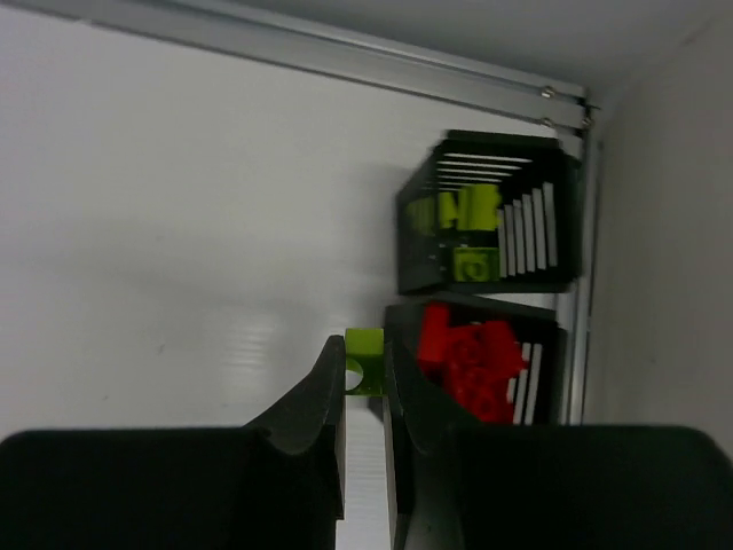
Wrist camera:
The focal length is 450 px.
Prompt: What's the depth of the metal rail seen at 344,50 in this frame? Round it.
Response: 14in

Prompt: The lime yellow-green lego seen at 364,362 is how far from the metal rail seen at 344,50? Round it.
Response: 12in

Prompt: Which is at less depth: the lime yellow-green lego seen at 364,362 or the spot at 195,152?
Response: The lime yellow-green lego seen at 364,362

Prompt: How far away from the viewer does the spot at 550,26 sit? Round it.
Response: 13in

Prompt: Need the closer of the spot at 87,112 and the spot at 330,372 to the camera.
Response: The spot at 330,372

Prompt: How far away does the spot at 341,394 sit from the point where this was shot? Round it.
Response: 4in

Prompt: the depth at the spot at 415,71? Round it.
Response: 14in

